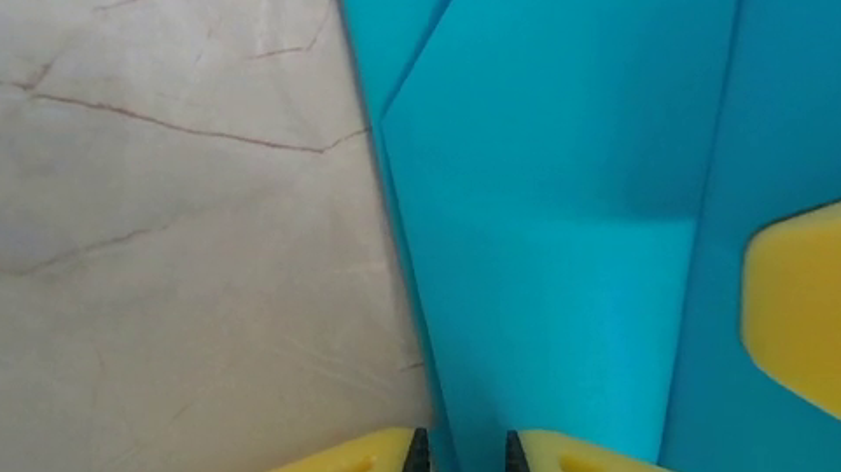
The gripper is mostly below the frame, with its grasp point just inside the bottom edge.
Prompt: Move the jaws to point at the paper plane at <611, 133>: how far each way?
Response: Right by 2.0 centimetres, then up by 3.9 centimetres

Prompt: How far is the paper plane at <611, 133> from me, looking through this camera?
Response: ~9.5 centimetres

